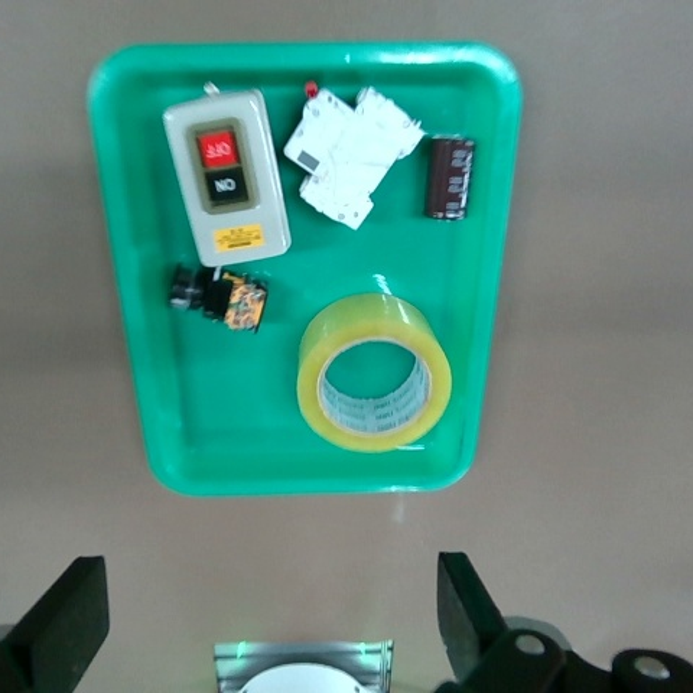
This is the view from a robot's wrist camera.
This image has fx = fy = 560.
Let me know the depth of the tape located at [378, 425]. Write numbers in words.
forty-three centimetres
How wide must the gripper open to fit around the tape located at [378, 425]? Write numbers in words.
eleven centimetres
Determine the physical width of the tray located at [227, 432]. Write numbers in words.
twenty-six centimetres
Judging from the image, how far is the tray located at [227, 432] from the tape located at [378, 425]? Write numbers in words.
thirteen centimetres
